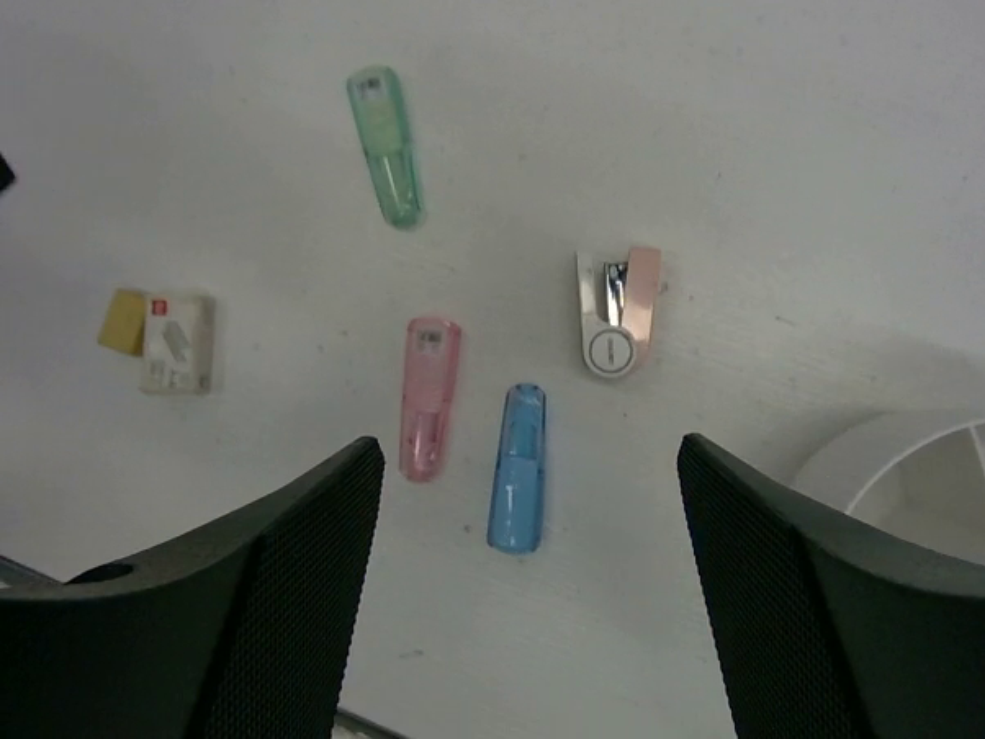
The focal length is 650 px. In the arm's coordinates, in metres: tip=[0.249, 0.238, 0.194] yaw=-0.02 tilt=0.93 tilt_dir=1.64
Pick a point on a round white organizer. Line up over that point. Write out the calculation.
Round white organizer: pixel (951, 481)
Where the gripper would land: (576, 409)
Gap right in the picture: about 0.150 m
Gap up in the picture: about -0.026 m
Picture right, in the arm's axes = (cos(yaw), sin(yaw)) = (cos(-0.02), sin(-0.02)) = (1.000, -0.020)
Picture up, in the arm's axes = (-sin(yaw), cos(yaw)) = (0.020, 1.000)
Move = gap right * picture right + gap up * picture up = 0.150 * (1.000, -0.020) + (-0.026) * (0.020, 1.000) = (0.149, -0.029) m
New position = tip + move = (0.249, 0.238) + (0.149, -0.029) = (0.398, 0.209) m
Length of the move = sqrt(0.149^2 + (-0.029)^2) = 0.152 m
Lined up before the move (within 0.02 m)? 0.152 >= 0.02, so no
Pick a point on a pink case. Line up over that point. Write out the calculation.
Pink case: pixel (434, 339)
Where the gripper would land: (576, 409)
Gap right in the picture: about -0.071 m
Gap up in the picture: about 0.036 m
Picture right, in the arm's axes = (cos(yaw), sin(yaw)) = (cos(-0.02), sin(-0.02)) = (1.000, -0.020)
Picture up, in the arm's axes = (-sin(yaw), cos(yaw)) = (0.020, 1.000)
Move = gap right * picture right + gap up * picture up = -0.071 * (1.000, -0.020) + 0.036 * (0.020, 1.000) = (-0.070, 0.037) m
New position = tip + move = (0.249, 0.238) + (-0.070, 0.037) = (0.179, 0.275) m
Length of the move = sqrt((-0.070)^2 + 0.037^2) = 0.079 m
Lined up before the move (within 0.02 m)? 0.079 >= 0.02, so no
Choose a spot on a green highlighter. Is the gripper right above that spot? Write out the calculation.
Green highlighter: pixel (377, 97)
Where the gripper would land: (576, 409)
Gap right in the picture: about -0.102 m
Gap up in the picture: about 0.163 m
Picture right, in the arm's axes = (cos(yaw), sin(yaw)) = (cos(-0.02), sin(-0.02)) = (1.000, -0.020)
Picture up, in the arm's axes = (-sin(yaw), cos(yaw)) = (0.020, 1.000)
Move = gap right * picture right + gap up * picture up = -0.102 * (1.000, -0.020) + 0.163 * (0.020, 1.000) = (-0.099, 0.165) m
New position = tip + move = (0.249, 0.238) + (-0.099, 0.165) = (0.150, 0.403) m
Length of the move = sqrt((-0.099)^2 + 0.165^2) = 0.192 m
Lined up (within 0.02 m)? 0.192 >= 0.02, so no
